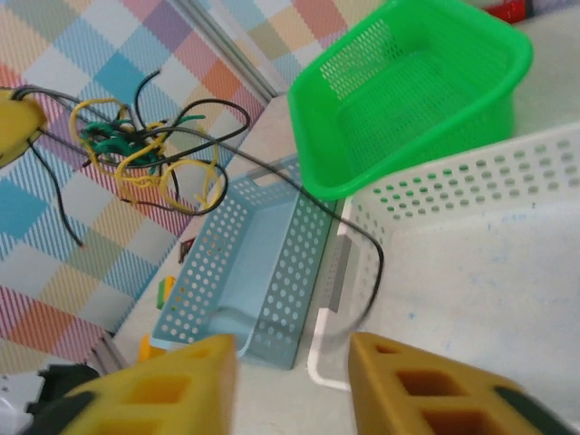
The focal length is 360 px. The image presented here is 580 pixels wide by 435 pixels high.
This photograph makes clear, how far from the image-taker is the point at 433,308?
1.121ft

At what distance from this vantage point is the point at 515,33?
1.127 feet

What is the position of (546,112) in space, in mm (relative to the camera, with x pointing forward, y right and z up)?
(386, 285, 116)

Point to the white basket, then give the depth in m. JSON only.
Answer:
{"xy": [507, 300], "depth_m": 0.304}

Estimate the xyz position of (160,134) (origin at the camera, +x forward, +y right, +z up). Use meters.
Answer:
(0.273, -0.096, 0.065)

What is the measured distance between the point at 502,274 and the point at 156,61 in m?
0.821

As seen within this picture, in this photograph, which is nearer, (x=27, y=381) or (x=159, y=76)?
(x=27, y=381)

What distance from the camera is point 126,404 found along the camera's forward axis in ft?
0.201

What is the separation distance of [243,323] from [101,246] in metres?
0.450

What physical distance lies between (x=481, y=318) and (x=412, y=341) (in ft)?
0.212

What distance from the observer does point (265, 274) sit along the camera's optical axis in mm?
541

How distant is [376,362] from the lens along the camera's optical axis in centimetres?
7.3

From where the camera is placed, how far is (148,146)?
26.3 cm

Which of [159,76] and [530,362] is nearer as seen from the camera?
[530,362]

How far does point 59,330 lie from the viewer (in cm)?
74.7

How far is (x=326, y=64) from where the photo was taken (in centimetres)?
63.6

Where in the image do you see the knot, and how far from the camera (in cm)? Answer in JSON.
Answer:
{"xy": [137, 149], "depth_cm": 26.6}

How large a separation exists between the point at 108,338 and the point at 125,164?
2.135 feet

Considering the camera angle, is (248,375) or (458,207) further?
(248,375)
